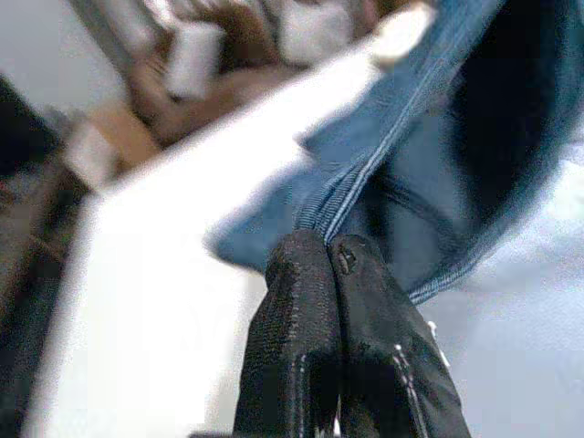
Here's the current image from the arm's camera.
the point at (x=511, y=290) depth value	22 centimetres
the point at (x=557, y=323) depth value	21 centimetres
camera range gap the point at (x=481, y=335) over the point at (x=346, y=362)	15 centimetres
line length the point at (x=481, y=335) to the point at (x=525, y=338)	2 centimetres
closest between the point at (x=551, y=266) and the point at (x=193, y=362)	the point at (x=551, y=266)
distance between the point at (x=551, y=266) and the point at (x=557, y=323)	3 centimetres
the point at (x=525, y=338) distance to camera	21 centimetres
